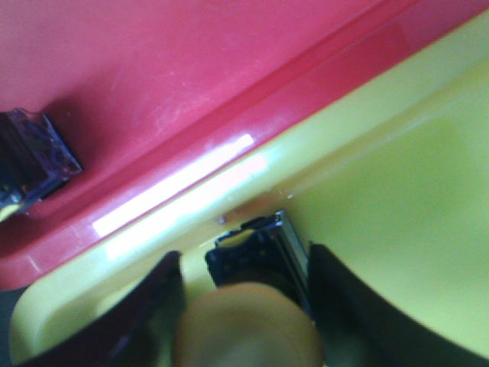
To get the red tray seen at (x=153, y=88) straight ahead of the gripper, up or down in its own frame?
Up

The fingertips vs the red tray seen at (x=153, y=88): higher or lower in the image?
Lower

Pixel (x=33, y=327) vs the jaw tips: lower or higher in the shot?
Lower

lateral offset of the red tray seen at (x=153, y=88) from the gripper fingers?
39 millimeters left

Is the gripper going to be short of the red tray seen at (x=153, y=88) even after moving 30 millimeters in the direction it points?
Yep

